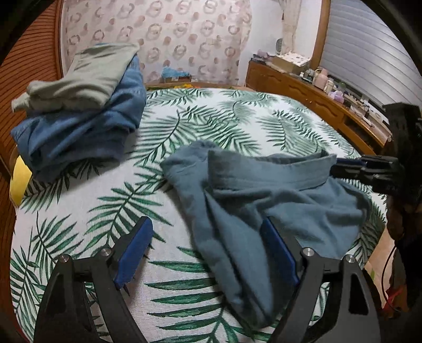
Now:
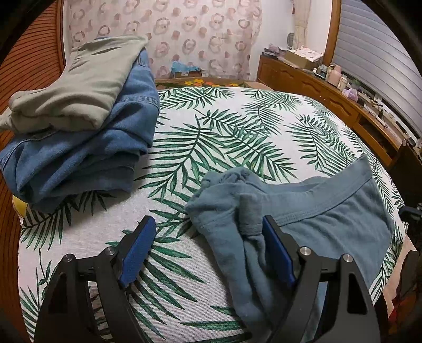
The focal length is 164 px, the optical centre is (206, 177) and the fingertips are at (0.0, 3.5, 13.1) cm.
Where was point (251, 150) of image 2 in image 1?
[221, 134]
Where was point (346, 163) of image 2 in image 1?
[316, 148]
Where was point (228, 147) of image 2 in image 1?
[201, 132]
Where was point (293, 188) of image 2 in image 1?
[253, 158]
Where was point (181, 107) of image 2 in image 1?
[165, 104]
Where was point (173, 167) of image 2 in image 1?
[155, 145]
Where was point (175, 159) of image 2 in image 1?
[157, 140]
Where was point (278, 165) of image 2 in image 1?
[244, 145]
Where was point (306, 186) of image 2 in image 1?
[266, 158]
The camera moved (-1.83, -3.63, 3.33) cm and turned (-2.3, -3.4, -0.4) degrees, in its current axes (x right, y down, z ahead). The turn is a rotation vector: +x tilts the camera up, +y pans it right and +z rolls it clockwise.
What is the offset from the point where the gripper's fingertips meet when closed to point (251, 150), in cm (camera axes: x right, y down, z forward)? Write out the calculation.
Match in image 1: (221, 134)
Lens distortion: small
With the camera's turn undone = (221, 134) rotated by (2.3, 3.4, 0.4) degrees = (231, 127)
Shift in y = 127 - 150 = -23 px
Pixels from centre = 127 - 177 = -50 px
Depth = (focal length * move down - pixels from centre * move ahead) / shift = (164 * (-3.63) - (-50) * 3.33) / (-23) = (-595.32 - (-166.5)) / (-23) = -428.82 / (-23) = 18.6 cm
Right of the camera ≈ 5.3 cm
Down from the camera ≈ -3.1 cm
From the fingertips = (right, down, depth) - fingertips = (5.3, -3.1, 18.6) - (0.0, 3.5, 13.1) = (5.3, -6.6, 5.5) cm
Would closing now pinch that exact spot? no
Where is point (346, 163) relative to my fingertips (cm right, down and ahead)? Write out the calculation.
Match in image 1: (316, 148)
Lens distortion: too large to triangulate
Depth by eye ≈ 19.2 cm
Right of the camera ≈ 22.9 cm
Down from the camera ≈ -2.2 cm
From the fingertips = (right, down, depth) - fingertips = (22.9, -2.2, 19.2) - (0.0, 3.5, 13.1) = (22.9, -5.7, 6.1) cm
Would closing now pinch that exact spot? no
